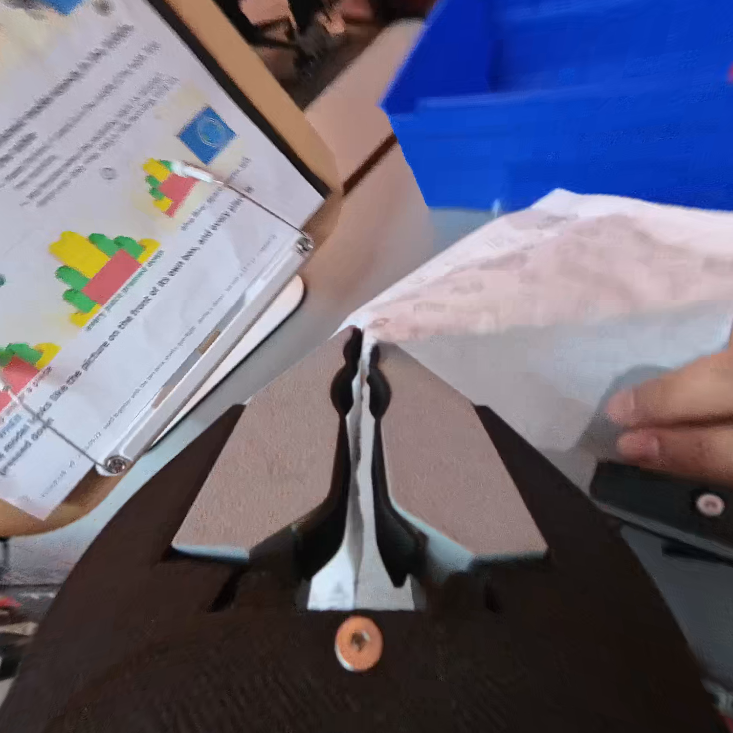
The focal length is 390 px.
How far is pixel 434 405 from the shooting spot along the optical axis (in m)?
0.096

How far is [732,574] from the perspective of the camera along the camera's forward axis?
0.186 meters

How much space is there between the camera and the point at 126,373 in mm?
251

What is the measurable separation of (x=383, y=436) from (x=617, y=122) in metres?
0.254

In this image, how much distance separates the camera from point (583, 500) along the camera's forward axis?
0.238 ft

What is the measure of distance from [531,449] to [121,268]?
26.0cm

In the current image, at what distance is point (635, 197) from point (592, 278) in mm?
152

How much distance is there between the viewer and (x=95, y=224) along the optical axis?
9.32 inches

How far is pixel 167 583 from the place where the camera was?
6.0cm

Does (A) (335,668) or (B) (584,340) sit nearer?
(A) (335,668)

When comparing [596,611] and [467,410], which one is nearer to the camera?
[596,611]

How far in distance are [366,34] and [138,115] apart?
91.74 inches

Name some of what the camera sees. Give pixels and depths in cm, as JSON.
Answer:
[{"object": "blue bin", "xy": [631, 103], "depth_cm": 21.6}]

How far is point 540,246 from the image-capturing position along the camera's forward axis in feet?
0.569

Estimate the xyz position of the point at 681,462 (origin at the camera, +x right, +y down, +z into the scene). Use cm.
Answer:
(10.0, 3.1, 12.6)

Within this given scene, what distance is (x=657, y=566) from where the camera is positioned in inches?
7.75

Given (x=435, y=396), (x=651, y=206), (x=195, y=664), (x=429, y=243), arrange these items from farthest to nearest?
(x=429, y=243), (x=651, y=206), (x=435, y=396), (x=195, y=664)

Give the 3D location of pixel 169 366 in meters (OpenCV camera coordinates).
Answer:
(-0.131, 0.001, 0.261)
